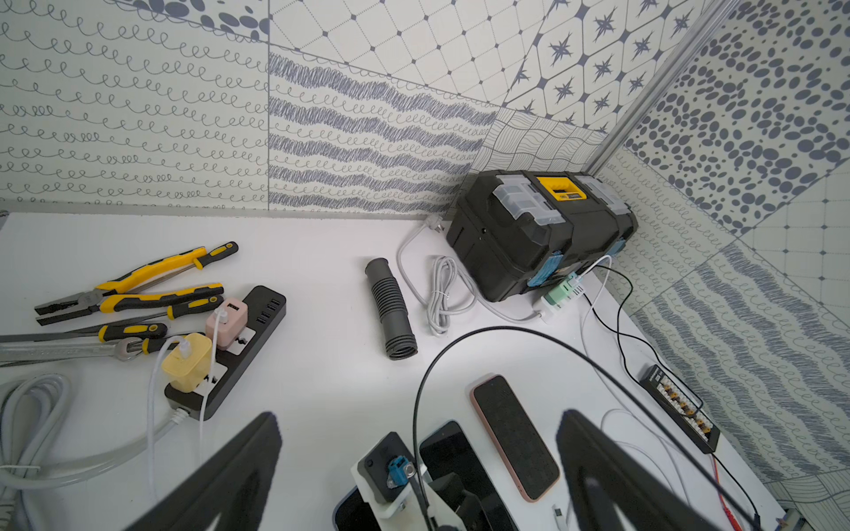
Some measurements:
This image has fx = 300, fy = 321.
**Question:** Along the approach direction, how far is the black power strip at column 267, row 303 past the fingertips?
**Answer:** Approx. 282 millimeters

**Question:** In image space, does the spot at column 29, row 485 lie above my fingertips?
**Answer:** No

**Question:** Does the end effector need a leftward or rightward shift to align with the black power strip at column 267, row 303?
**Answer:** Left

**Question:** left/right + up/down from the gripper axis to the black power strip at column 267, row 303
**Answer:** 212 millimeters to the left, 151 millimeters down

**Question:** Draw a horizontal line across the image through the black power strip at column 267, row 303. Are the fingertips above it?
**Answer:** No

